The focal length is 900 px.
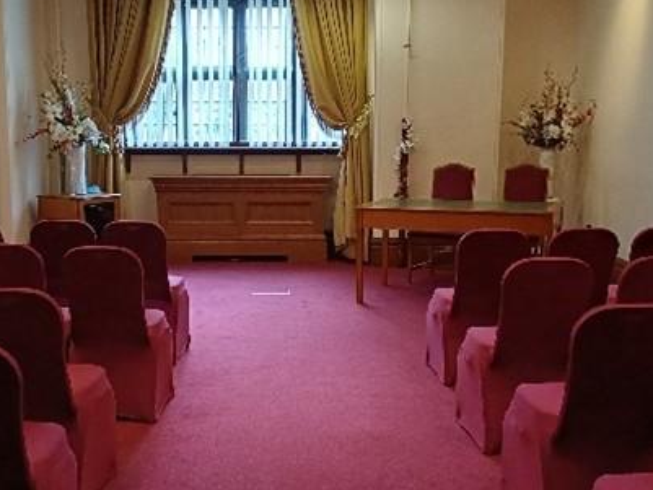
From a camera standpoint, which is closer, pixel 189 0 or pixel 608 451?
pixel 608 451

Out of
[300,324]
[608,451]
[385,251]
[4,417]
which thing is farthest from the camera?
[385,251]

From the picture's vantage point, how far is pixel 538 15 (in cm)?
866

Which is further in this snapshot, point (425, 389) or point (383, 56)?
point (383, 56)

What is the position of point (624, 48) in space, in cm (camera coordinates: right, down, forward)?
(238, -158, 733)

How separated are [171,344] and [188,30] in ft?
17.5

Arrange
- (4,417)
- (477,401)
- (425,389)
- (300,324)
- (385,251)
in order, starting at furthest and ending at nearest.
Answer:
(385,251) > (300,324) > (425,389) > (477,401) > (4,417)

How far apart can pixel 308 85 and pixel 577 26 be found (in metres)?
2.61

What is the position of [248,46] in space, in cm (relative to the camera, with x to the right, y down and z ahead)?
(-81, -206, 926)

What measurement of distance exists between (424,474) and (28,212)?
5619 millimetres

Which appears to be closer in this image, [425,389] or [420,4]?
[425,389]

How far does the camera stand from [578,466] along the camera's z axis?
9.50ft

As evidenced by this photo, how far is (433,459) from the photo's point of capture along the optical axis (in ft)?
12.5

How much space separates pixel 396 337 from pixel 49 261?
229cm

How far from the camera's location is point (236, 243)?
29.1ft

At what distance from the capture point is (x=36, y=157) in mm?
8453

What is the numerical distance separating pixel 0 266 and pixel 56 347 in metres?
1.17

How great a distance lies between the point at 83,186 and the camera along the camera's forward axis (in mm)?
8304

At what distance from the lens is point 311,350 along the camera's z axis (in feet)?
18.2

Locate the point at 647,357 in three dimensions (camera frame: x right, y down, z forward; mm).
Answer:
(932, 327, 2678)

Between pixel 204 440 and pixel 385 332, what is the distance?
231 cm

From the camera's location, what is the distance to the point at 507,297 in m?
3.57

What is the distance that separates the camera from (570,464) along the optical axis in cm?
290
